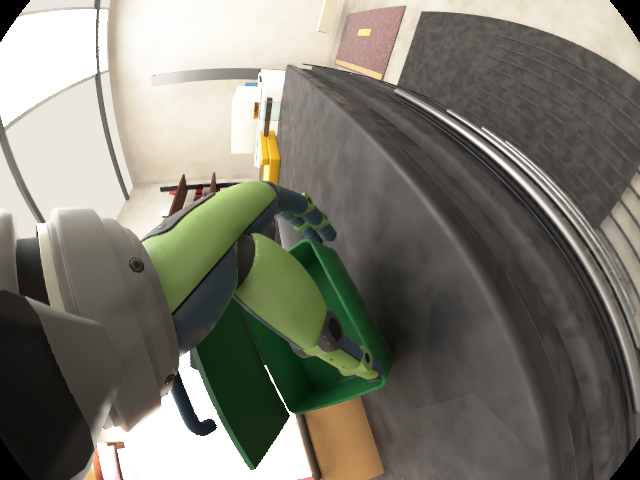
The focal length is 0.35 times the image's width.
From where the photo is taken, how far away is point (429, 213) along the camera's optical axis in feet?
0.497

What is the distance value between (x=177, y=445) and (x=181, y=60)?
436.5 centimetres

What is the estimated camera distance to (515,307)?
96mm

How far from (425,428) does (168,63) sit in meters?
3.784

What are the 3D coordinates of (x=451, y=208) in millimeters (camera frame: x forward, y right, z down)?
(149, 99, -24)

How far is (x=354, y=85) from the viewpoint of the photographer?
0.431m

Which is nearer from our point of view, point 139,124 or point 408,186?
point 408,186

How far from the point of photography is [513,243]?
153 mm

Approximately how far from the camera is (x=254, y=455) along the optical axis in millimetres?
83

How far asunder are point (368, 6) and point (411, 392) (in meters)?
2.897

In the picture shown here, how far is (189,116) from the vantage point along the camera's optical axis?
8.631ft

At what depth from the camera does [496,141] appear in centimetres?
32.5

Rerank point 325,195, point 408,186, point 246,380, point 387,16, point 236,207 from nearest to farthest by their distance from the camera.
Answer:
point 236,207 < point 246,380 < point 408,186 < point 325,195 < point 387,16

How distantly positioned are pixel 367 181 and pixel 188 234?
0.204 metres

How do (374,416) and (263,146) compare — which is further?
(263,146)

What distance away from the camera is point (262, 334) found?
0.686 ft

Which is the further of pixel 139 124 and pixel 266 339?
pixel 139 124

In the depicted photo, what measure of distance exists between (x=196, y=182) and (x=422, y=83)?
3665 mm

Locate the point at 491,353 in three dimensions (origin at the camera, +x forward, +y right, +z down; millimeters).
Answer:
(96, 102, 68)

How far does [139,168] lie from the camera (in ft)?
9.528

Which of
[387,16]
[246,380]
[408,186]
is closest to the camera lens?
[246,380]

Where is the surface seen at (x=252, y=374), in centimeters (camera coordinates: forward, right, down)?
(15.2, -5.3, 10.6)

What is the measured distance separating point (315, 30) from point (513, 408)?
359.8 cm
